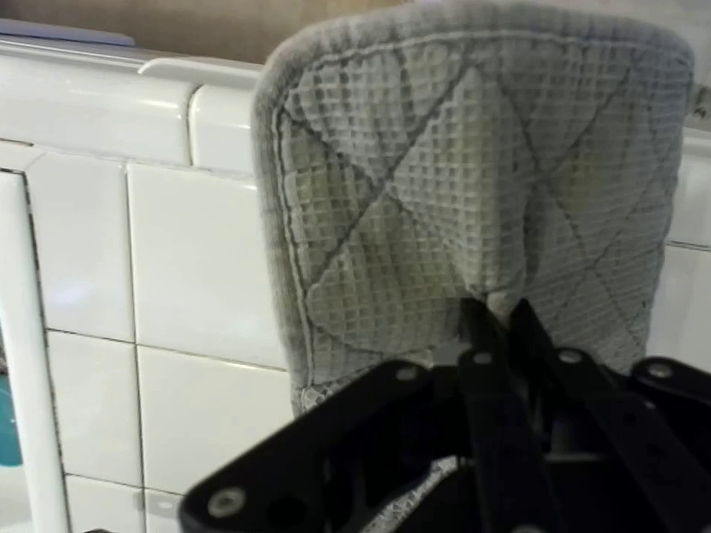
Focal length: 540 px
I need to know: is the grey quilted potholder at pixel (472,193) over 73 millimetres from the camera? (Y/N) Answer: Y
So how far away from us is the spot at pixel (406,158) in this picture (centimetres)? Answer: about 15.4 centimetres
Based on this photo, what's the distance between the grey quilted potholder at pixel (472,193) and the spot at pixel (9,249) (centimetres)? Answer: about 29.6 centimetres
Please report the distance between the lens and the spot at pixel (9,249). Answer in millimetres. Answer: about 336 millimetres
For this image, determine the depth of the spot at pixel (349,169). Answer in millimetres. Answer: about 156 millimetres
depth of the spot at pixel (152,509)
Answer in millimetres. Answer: about 384 millimetres
